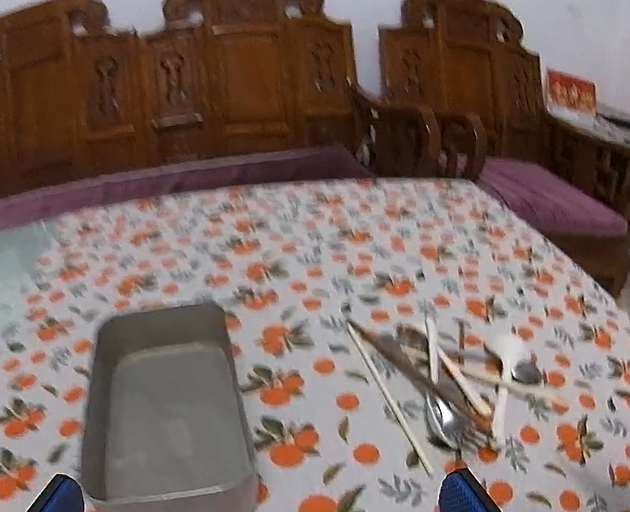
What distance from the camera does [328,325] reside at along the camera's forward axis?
0.468m

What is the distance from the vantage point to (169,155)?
1.357m

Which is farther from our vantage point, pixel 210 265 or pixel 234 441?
pixel 210 265

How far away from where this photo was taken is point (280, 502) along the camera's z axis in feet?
0.919

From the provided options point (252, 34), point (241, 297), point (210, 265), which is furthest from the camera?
point (252, 34)

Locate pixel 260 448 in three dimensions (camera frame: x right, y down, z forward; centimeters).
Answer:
(-4.2, 15.2, 32.4)

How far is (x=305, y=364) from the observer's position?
0.413 metres

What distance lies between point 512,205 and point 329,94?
70.4 centimetres

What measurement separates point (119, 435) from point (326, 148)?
1.266 meters

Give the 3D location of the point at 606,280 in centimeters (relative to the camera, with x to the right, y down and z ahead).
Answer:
(96.2, 2.4, 122.6)

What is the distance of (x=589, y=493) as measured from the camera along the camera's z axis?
28.3 centimetres

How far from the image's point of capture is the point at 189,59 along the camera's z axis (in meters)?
1.307

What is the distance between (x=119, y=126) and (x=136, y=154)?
11.4 cm

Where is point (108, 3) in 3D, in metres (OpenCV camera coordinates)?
(-0.640, -0.902, 1.197)

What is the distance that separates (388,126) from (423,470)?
102.6cm

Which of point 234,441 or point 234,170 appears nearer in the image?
point 234,441

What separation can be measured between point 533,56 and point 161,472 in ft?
6.251

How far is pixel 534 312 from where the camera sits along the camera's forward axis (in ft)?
1.677

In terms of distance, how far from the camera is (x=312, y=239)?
2.109 feet

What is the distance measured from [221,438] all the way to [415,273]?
13.58 inches

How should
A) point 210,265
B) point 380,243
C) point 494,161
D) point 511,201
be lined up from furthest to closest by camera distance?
point 494,161
point 511,201
point 380,243
point 210,265

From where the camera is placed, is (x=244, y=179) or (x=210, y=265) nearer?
(x=210, y=265)

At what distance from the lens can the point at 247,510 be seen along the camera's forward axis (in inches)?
10.36
